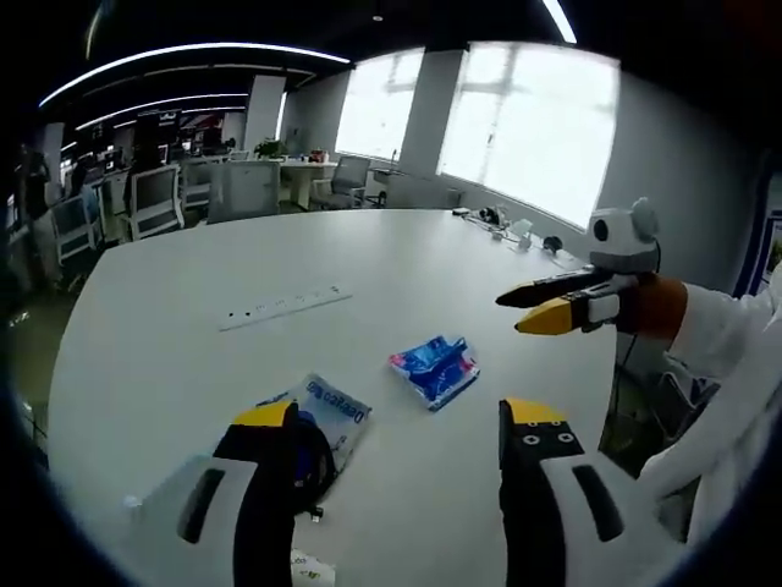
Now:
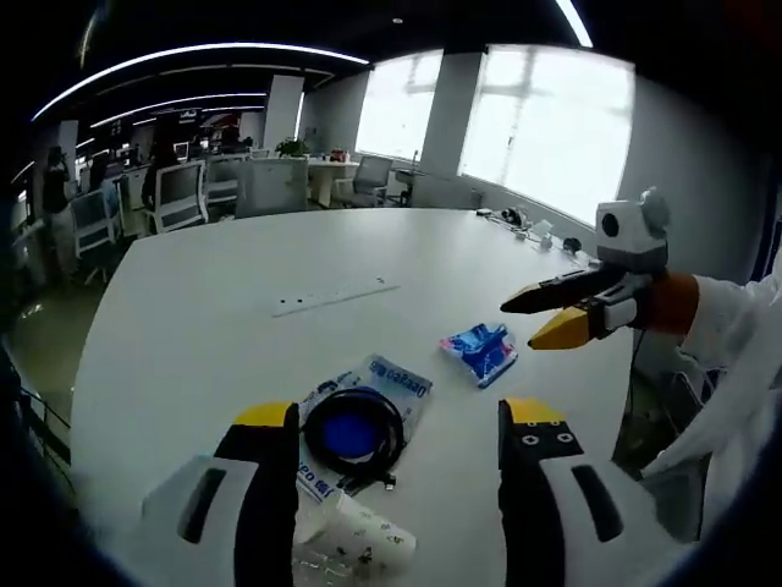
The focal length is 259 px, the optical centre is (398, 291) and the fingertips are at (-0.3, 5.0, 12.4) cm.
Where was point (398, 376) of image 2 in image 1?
[335, 399]
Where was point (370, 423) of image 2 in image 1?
[305, 448]
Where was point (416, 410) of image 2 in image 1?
[351, 437]
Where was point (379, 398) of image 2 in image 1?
[309, 424]
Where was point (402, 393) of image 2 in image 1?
[337, 418]
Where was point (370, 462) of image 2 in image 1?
[303, 489]
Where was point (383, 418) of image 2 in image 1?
[314, 445]
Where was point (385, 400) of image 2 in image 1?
[315, 427]
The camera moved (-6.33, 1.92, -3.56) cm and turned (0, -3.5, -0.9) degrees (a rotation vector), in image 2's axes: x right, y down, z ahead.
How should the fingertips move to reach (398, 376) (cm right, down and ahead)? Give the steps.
In image 1: (335, 399)
Lens distortion: too large to triangulate
Depth ≈ 34.1 cm
Right of the camera ≈ 0.0 cm
Down from the camera ≈ 11.6 cm
From the fingertips = (right, down, depth) - fingertips = (0.0, 11.6, 34.1) - (-0.3, 5.0, 12.4) = (0.3, 6.6, 21.7) cm
Would closing now pinch that exact spot? no
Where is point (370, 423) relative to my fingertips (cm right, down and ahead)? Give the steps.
In image 1: (305, 448)
Lens distortion: too large to triangulate
Depth ≈ 27.5 cm
Right of the camera ≈ -3.3 cm
Down from the camera ≈ 15.6 cm
From the fingertips = (right, down, depth) - fingertips = (-3.3, 15.6, 27.5) - (-0.3, 5.0, 12.4) = (-3.0, 10.6, 15.1) cm
Would closing now pinch that exact spot? no
